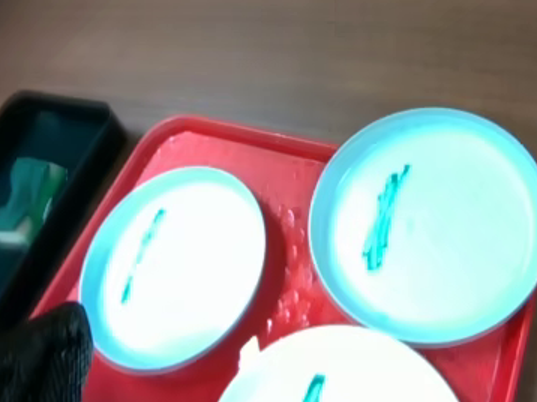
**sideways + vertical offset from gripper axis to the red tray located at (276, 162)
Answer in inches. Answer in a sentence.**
To center the red tray located at (276, 162) on the tool axis, the gripper moves 1.9 in left and 5.5 in down.

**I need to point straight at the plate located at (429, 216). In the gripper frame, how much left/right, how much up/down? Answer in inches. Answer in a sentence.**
To line the gripper up with the plate located at (429, 216) in its own frame, it should move 3.3 in right and 5.6 in down.

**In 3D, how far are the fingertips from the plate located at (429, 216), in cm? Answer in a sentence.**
The plate located at (429, 216) is located 30.9 cm from the end effector's fingertips.

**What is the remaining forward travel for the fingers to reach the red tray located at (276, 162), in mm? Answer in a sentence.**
The approach-axis offset between the TCP and the red tray located at (276, 162) is 356 mm.

